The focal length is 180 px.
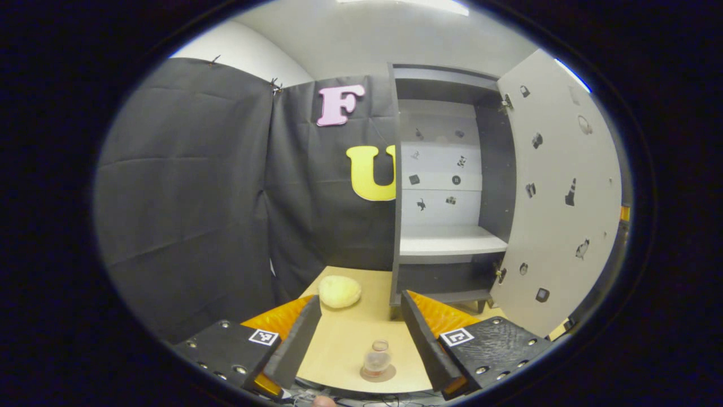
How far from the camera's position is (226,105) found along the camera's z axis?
2.017ft

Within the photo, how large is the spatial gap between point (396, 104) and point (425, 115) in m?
0.35

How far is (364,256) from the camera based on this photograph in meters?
0.93

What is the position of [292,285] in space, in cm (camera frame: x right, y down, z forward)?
(-44.6, 58.4, 101.9)

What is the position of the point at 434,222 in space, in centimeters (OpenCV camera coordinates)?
(30.6, 7.5, 70.5)

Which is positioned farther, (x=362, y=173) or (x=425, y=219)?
(x=362, y=173)

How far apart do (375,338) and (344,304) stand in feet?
0.63

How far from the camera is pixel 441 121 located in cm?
64.5

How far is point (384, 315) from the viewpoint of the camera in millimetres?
566

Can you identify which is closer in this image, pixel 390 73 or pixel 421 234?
pixel 390 73

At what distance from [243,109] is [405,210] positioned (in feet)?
3.56

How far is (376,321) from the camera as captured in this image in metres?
0.54

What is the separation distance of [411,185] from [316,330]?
72.9 cm

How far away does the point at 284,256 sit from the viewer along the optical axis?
3.269 ft

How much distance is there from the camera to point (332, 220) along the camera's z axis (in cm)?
92.9

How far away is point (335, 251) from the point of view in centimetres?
95.4

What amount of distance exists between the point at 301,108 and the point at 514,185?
1.18 metres

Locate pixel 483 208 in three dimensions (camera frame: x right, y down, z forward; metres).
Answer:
(0.504, 0.009, 0.623)

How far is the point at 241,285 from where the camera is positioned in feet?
2.33

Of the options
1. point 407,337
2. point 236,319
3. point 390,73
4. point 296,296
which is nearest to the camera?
point 390,73

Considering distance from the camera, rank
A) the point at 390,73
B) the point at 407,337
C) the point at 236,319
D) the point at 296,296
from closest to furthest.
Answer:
the point at 390,73, the point at 407,337, the point at 236,319, the point at 296,296

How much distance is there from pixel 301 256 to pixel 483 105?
4.150 ft

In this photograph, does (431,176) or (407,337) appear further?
(431,176)
